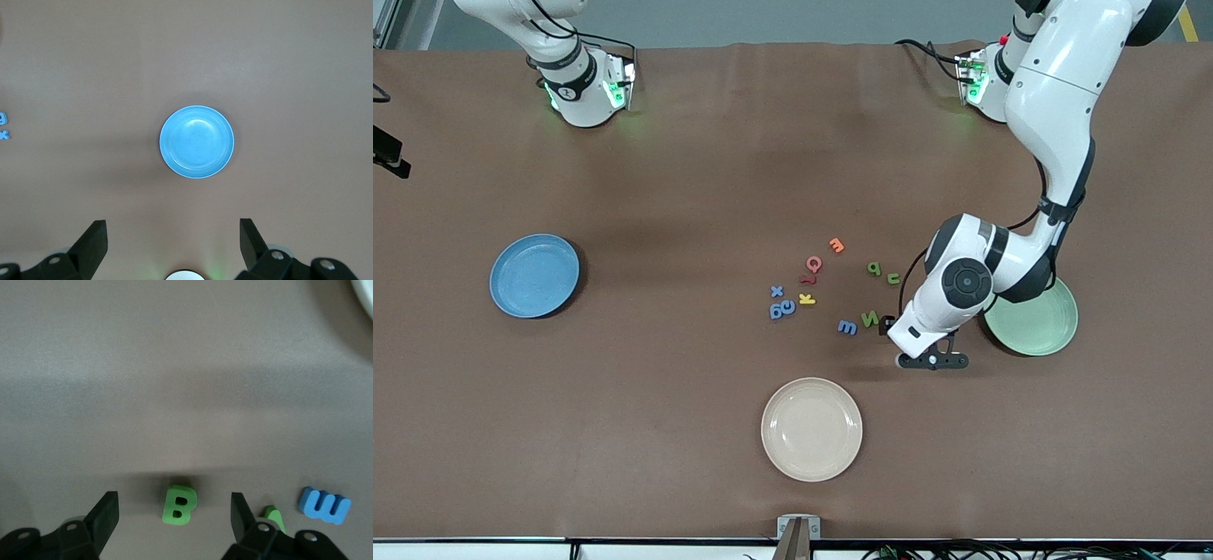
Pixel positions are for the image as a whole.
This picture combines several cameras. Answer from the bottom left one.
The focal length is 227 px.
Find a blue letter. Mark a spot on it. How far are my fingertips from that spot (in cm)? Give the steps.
Where the fingertips would meet: pixel (174, 507), depth ≈ 16.4 cm
Blue letter: pixel (324, 506), depth ≈ 18.4 cm
Forward = object depth − fingertip depth = 18.4 − 16.4 = 2.0 cm
Right of the fingertips ≈ 12.3 cm
Down from the fingertips ≈ 0.7 cm
Distance = √(forward² + right² + down²) = √(2.0² + 12.3² + 0.7²) = 12.5 cm
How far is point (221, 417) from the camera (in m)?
0.176
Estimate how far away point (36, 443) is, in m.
0.176
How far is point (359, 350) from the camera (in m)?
0.169
